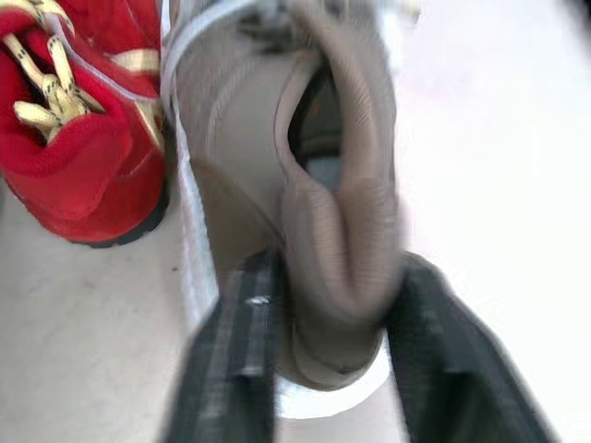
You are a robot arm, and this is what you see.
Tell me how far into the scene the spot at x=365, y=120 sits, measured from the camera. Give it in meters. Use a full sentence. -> Looking through the camera, the spot at x=365, y=120 is about 0.083 m away.
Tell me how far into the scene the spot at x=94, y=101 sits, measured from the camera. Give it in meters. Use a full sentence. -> Looking through the camera, the spot at x=94, y=101 is about 0.133 m away.
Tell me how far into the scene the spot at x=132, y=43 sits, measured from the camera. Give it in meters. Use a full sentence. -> Looking through the camera, the spot at x=132, y=43 is about 0.165 m away.
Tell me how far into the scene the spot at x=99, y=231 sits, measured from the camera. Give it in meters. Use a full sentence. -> Looking through the camera, the spot at x=99, y=231 is about 0.145 m away.
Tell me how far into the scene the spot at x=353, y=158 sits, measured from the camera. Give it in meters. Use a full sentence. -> Looking through the camera, the spot at x=353, y=158 is about 0.083 m away.
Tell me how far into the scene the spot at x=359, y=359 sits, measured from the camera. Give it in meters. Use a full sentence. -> Looking through the camera, the spot at x=359, y=359 is about 0.082 m away.
